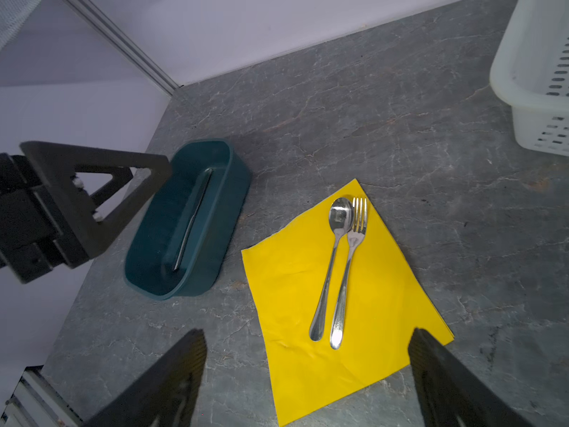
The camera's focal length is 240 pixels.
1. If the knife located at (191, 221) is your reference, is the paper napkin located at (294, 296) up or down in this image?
Down.
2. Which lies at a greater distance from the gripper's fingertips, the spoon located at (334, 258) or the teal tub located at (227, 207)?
The teal tub.
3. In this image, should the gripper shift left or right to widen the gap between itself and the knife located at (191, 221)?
Right.
